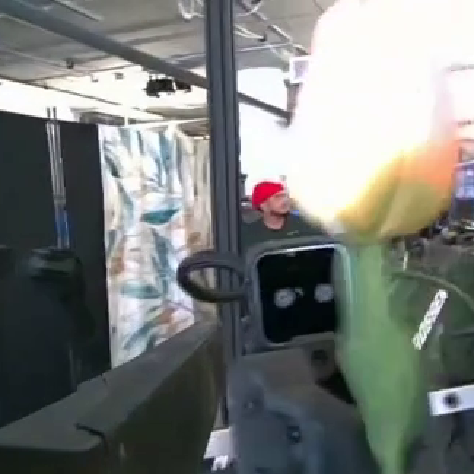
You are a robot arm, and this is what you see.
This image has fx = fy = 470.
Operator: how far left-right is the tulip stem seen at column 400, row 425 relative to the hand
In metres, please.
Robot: right: 0.018 m
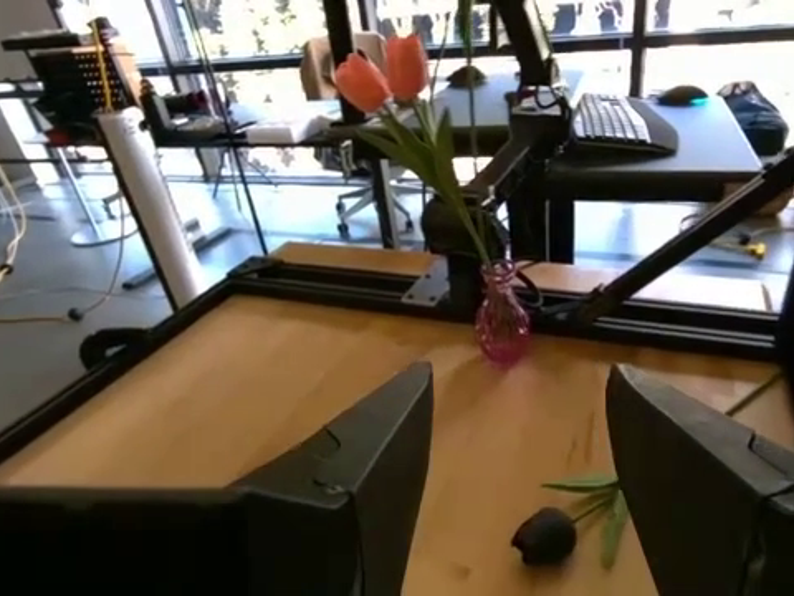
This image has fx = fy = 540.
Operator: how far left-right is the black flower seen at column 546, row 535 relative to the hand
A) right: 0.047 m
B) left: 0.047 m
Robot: A
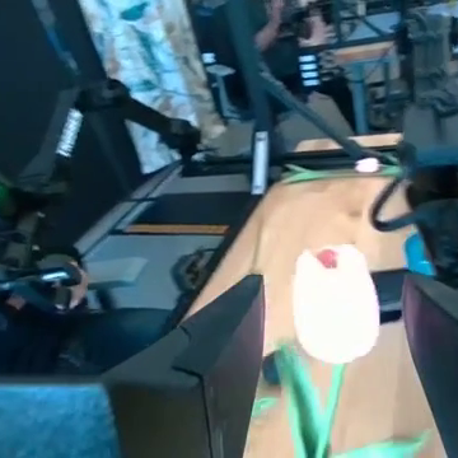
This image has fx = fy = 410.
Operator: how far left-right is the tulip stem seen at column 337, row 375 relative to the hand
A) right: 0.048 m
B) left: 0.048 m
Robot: A
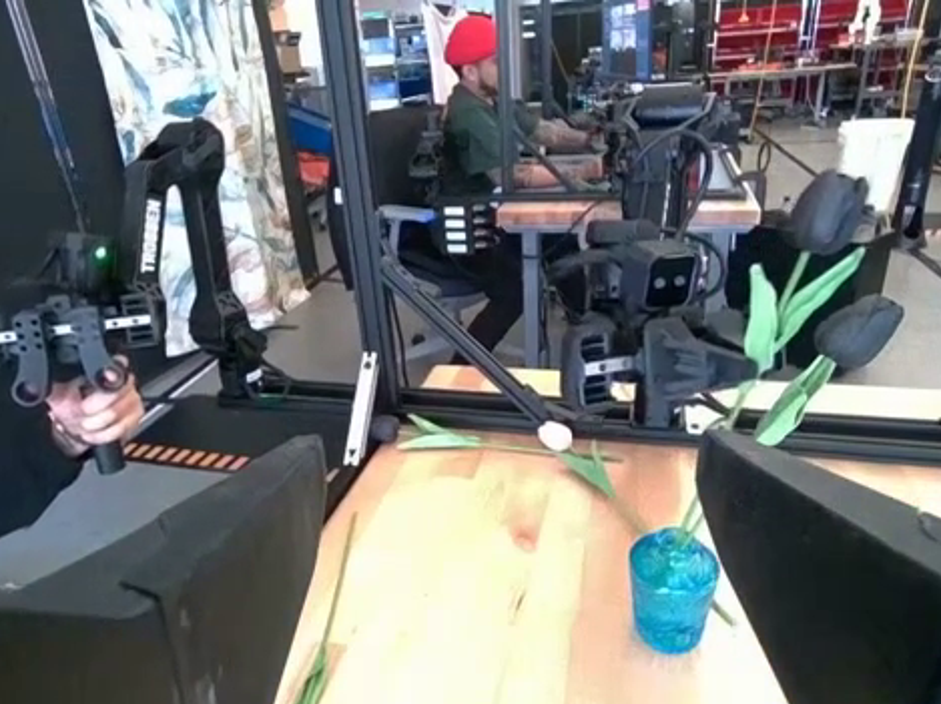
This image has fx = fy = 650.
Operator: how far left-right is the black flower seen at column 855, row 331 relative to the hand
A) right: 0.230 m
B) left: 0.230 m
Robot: A
